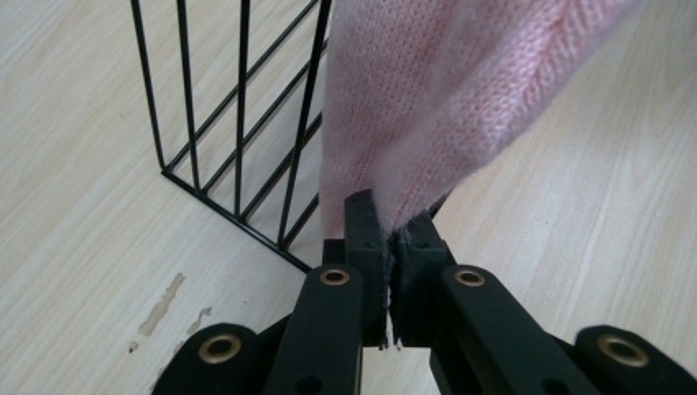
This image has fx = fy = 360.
(1) How far is point (673, 17) from where the picture was taken (m)?
Solution: 0.272 metres
(2) Estimate the camera's range to the pink knitted cloth located at (428, 99). Report lengths in m.
Solution: 0.084 metres
(3) i need the depth for point (130, 181)
Report lengths in m.
Solution: 0.235 metres
(4) Distance of the bare table located at (84, 204) from the lens (m)?
Solution: 0.231 metres
